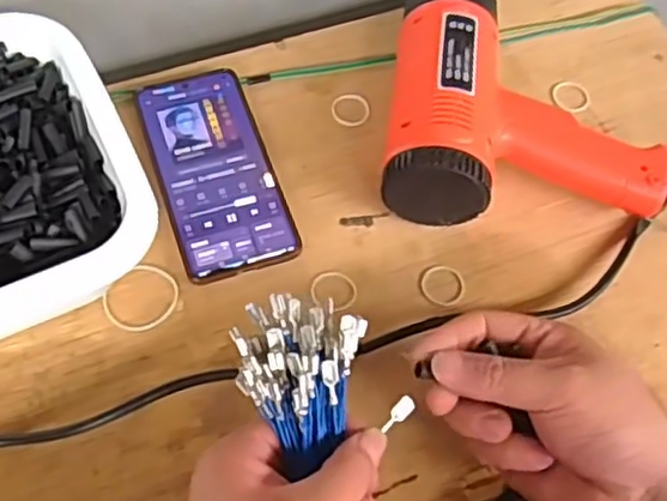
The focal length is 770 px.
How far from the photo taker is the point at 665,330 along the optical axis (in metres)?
0.503

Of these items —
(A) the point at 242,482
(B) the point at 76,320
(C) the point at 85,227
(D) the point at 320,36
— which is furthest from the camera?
(D) the point at 320,36

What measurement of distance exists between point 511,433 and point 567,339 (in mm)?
57

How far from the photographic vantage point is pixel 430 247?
1.724 feet

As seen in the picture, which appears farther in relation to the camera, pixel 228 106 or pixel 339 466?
pixel 228 106

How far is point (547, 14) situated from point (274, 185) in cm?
30.4

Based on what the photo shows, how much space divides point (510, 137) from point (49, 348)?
327 millimetres

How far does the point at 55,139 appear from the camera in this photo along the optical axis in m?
0.470

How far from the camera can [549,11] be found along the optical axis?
0.663 metres

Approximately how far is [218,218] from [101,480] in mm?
180

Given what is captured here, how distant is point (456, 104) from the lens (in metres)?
0.495

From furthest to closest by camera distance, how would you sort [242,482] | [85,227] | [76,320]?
[76,320], [85,227], [242,482]

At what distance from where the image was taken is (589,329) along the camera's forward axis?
503mm

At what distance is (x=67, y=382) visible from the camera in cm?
46.1

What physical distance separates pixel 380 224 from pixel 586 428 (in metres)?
0.213

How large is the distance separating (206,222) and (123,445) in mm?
153

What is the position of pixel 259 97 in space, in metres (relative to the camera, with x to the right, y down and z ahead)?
(-0.056, -0.115, 0.580)

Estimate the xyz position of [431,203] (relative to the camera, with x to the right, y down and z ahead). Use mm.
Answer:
(63, -31, 500)

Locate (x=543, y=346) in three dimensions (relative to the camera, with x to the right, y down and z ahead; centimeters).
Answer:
(11.0, 5.0, 40.6)

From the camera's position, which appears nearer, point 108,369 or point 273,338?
point 273,338

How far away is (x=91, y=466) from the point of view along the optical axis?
1.429 ft

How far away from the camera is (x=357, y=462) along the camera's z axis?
36.2cm
